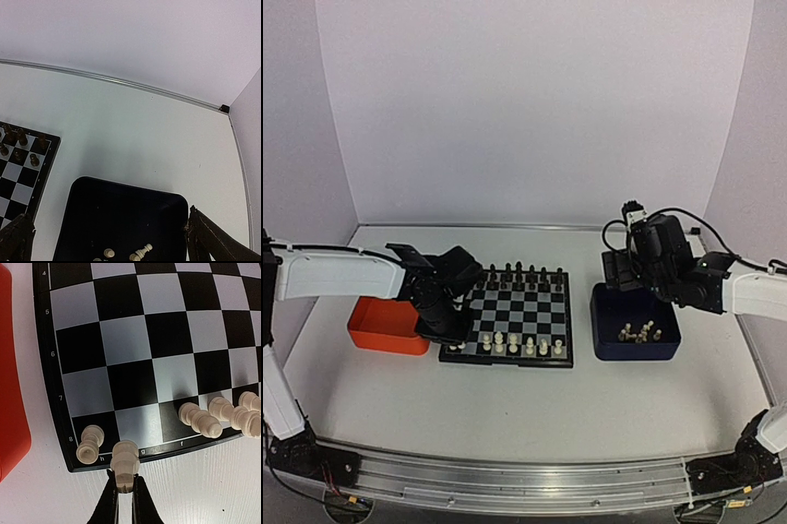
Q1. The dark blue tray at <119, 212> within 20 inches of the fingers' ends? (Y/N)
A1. Y

